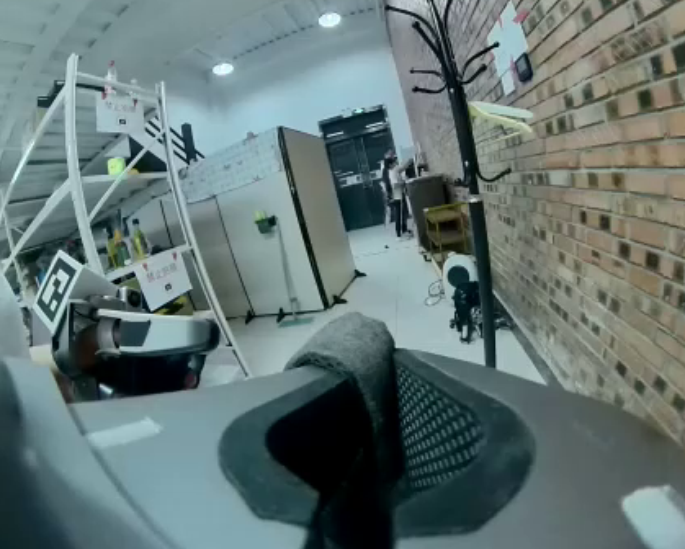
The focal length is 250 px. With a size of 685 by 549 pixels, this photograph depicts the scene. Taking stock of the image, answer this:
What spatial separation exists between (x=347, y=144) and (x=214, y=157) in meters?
3.850

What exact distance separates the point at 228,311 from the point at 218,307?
5.210 feet

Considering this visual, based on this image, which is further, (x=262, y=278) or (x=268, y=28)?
(x=268, y=28)

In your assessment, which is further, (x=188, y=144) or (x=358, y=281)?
(x=188, y=144)

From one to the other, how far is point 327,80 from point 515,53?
18.869 ft

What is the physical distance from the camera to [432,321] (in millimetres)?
1870

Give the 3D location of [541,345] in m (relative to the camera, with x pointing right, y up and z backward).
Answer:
(0.984, -0.404, -1.003)

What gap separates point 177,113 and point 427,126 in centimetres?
530.8

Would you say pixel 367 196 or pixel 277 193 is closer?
pixel 277 193

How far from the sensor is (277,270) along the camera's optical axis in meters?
2.478

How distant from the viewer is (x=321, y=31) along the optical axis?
14.115 feet

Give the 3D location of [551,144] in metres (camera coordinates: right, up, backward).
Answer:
(0.695, 0.423, -0.567)

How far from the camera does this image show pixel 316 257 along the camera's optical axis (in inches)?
94.36

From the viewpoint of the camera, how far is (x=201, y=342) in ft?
0.633

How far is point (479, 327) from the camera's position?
1469mm

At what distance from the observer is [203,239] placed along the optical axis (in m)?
2.674

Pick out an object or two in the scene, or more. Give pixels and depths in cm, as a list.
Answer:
- padded strap (349, 350): 10.4 cm

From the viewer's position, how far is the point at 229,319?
9.743 feet
